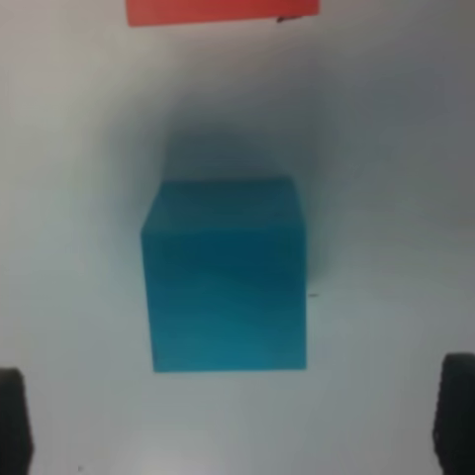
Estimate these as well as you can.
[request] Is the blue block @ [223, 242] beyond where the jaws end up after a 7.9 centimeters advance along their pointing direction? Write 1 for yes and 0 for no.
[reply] 0
